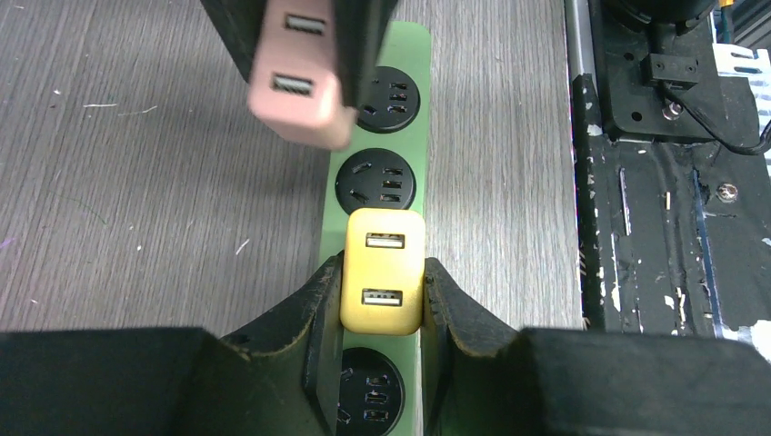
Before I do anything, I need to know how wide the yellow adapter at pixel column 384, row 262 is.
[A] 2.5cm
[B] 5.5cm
[A]
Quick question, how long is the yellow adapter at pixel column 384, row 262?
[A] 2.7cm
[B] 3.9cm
[B]
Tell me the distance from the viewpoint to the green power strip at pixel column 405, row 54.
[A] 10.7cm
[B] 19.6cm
[B]
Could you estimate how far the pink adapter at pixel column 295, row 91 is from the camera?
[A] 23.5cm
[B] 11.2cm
[B]
